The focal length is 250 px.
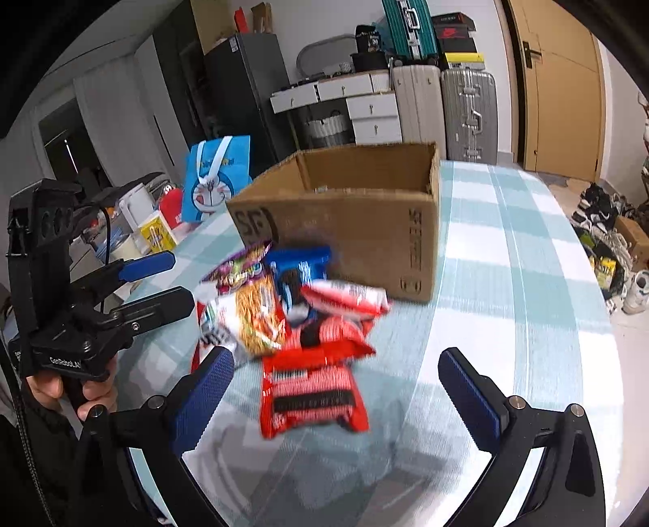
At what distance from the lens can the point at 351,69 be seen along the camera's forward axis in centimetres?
161.2

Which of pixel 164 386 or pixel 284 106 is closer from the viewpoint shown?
pixel 164 386

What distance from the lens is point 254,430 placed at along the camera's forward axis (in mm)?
181

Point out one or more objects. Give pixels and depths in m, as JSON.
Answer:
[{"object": "open cardboard box", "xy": [353, 227], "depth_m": 0.209}, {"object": "blue cartoon gift bag", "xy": [215, 178], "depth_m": 0.681}, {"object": "orange-and-white bag", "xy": [256, 320], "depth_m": 0.213}, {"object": "purple bag", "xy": [239, 272], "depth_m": 0.257}, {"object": "blue cookie pack", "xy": [300, 264], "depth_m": 0.238}]

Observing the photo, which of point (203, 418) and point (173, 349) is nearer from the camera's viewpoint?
point (203, 418)

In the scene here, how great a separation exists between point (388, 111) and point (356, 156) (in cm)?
178.4

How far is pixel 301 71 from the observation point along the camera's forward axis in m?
2.01

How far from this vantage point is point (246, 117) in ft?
7.12

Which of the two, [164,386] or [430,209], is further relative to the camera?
[164,386]

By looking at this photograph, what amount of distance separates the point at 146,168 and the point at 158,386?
4313mm

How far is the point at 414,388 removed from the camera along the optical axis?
18.5 centimetres

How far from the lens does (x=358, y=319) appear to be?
19.8cm

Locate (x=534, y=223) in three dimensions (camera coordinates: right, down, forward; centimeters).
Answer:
(31.8, -9.1, 30.0)

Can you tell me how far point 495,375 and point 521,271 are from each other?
147mm

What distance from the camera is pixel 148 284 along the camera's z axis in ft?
1.35

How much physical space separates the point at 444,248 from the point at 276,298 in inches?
8.54

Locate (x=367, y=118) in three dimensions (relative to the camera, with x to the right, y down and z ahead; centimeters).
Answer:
(25.5, -135.1, 175.0)

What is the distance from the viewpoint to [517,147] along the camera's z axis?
152.9cm
